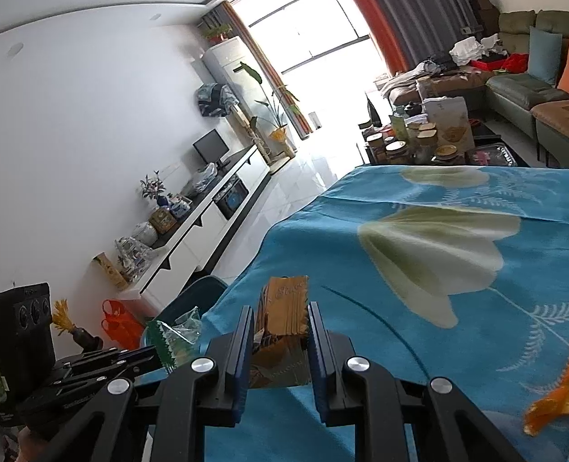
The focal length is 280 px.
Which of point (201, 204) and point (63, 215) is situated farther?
point (201, 204)

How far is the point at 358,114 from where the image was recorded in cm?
336.4

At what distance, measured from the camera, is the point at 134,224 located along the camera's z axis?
1.812 metres

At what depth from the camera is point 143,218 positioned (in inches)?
74.51

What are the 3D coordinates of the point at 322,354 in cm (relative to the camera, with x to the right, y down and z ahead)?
(1.2, 3.8, 7.8)

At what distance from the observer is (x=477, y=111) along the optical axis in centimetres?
160.0

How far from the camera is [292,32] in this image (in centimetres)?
306.7

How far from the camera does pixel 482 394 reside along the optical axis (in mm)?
111

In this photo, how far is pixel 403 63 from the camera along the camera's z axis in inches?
102.98

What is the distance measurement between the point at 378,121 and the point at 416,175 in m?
1.235

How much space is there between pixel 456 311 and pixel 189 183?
2.443 m

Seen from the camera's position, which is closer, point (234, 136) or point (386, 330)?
point (386, 330)

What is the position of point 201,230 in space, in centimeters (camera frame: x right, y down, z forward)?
(-60.1, -0.8, 194.3)

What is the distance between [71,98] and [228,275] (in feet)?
6.105

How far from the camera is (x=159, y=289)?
1530 millimetres

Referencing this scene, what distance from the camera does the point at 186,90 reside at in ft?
8.519

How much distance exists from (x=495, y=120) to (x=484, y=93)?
0.721ft

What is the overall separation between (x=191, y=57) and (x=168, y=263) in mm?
2617

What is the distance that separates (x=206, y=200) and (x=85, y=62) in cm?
170.6

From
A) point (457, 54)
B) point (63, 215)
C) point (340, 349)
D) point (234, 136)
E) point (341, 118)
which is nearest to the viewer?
point (340, 349)

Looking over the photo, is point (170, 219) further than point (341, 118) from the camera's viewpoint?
No

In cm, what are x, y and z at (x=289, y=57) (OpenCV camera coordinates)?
(8.8, -242.4, 331.5)

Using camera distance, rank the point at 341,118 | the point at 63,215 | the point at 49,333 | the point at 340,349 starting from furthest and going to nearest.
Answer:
the point at 341,118, the point at 63,215, the point at 49,333, the point at 340,349
